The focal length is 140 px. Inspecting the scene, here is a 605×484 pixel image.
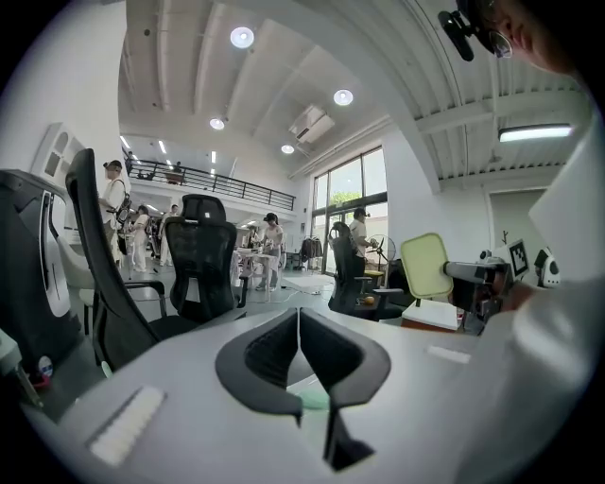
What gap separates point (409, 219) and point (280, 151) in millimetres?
6292

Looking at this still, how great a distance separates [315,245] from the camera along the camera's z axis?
5.551m

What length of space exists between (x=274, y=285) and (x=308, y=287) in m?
0.841

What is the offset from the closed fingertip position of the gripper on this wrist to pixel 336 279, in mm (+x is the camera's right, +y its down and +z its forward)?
(311, 302, 1095)

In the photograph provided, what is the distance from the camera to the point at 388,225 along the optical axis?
131.05 inches

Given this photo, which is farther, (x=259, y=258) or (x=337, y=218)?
(x=337, y=218)

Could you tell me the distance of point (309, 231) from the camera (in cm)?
618.2

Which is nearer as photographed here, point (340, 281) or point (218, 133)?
point (340, 281)

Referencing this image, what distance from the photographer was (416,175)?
9.151ft

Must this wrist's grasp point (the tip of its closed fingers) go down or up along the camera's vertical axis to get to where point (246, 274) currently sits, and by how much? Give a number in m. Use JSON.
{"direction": "down", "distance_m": 0.245}

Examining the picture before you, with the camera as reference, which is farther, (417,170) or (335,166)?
(335,166)

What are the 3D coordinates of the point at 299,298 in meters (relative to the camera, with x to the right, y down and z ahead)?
(-0.010, 1.089, 2.502)

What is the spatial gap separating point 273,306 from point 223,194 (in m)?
5.106

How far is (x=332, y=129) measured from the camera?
4659 mm

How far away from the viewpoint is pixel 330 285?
3.610 metres

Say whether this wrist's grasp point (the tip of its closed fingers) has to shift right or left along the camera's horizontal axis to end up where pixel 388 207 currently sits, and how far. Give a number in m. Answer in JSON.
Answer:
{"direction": "right", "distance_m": 2.317}

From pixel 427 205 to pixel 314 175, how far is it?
4.866 metres

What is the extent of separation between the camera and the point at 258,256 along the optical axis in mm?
2094

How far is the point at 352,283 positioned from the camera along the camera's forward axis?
1.050 m

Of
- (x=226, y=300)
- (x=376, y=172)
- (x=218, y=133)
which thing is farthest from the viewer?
(x=218, y=133)

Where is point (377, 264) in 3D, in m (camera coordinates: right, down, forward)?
(2.019, 0.656, 3.404)

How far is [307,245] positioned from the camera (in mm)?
5652

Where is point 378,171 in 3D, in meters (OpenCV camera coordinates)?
(2.524, -2.162, 3.986)

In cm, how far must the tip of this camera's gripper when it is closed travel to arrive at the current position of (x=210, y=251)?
85.3

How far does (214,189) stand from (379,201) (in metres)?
6.027

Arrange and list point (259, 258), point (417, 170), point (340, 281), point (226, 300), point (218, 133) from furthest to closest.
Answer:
point (218, 133) → point (417, 170) → point (259, 258) → point (340, 281) → point (226, 300)

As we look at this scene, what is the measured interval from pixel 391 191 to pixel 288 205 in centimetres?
481.5
